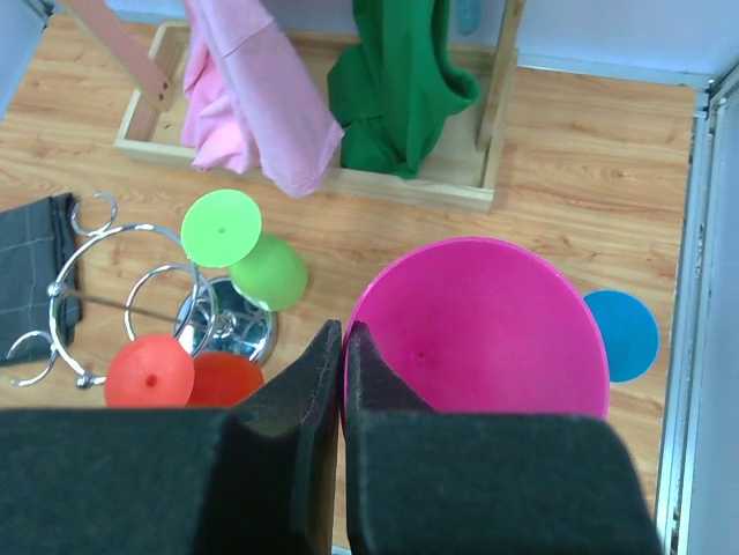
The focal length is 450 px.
### Taking 0.33 m as the threshold, is pixel (565, 102) beyond it from the camera? Yes or no?
Yes

### Which is at less depth: pixel (172, 123) or pixel (456, 231)?
Pixel (456, 231)

### How far away from the viewer does pixel (360, 72) sit, in meters?
Approximately 0.647 m

### Please tell me the depth of pixel (98, 393) as seen from the camera. Answer in meters.
Approximately 0.634 m

### What's the z-distance of pixel (432, 167) from the camera, in meters?
Approximately 0.650 m

### Estimate the camera's range to pixel (254, 96). Answer in meters.
Approximately 0.368 m

### If you stretched a string from pixel (565, 102) straight to pixel (172, 123), how long would it be, in meters?
Approximately 0.614 m

